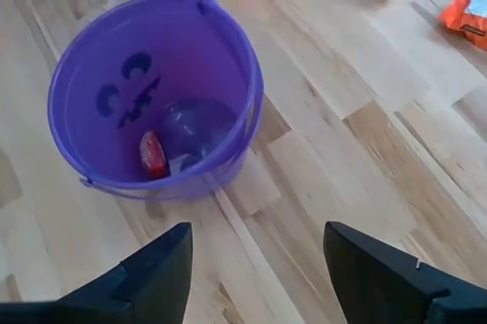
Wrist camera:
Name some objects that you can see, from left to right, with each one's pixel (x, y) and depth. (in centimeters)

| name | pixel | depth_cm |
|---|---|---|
| purple plastic bucket | [118, 79] | 27.8 |
| red candy | [153, 158] | 30.6 |

